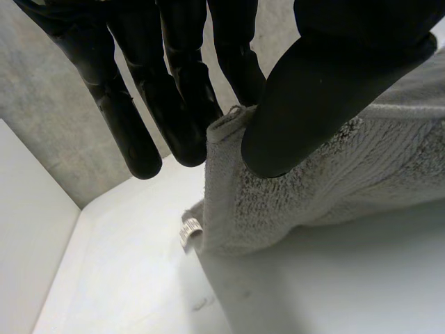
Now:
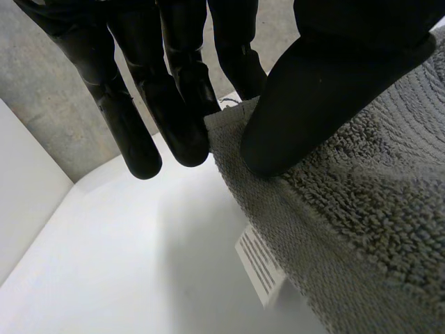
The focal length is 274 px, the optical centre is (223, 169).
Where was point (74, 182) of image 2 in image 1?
[81, 209]
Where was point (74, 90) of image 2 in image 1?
[82, 146]
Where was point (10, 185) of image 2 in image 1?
[48, 214]
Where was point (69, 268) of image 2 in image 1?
[100, 258]
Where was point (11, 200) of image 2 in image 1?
[50, 223]
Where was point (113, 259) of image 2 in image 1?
[125, 250]
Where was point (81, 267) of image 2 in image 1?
[107, 256]
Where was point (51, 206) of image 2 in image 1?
[70, 226]
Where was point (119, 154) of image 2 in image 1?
[113, 187]
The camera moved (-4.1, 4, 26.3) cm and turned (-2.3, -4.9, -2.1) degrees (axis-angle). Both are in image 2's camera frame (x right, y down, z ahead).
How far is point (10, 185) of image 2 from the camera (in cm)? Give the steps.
In image 1: (48, 214)
Lens distortion: small
Corrected for the turn = (48, 214) rotated by (2.3, 4.9, 2.1) degrees = (79, 195)
Shift in x = 79 − 10 = 69 px
Pixels from centre = 79 − 223 = -144 px
Depth = (focal length × move right − pixels from centre × move ahead) ÷ shift = (274 × (-4.1) − (-144) × 26.3) ÷ 69 = (-1123.4 − (-3787.2)) ÷ 69 = 2663.8 ÷ 69 = 38.6 cm
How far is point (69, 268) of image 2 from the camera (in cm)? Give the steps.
In image 1: (100, 258)
Lens distortion: small
Corrected for the turn = (100, 258) rotated by (2.3, 4.9, 2.1) degrees = (126, 239)
Shift in x = 126 − 69 = 57 px
Pixels from centre = 126 − 223 = -97 px
Depth = (focal length × move right − pixels from centre × move ahead) ÷ shift = (274 × (-4.1) − (-97) × 26.3) ÷ 57 = (-1123.4 − (-2551.1)) ÷ 57 = 1427.7 ÷ 57 = 25.0 cm
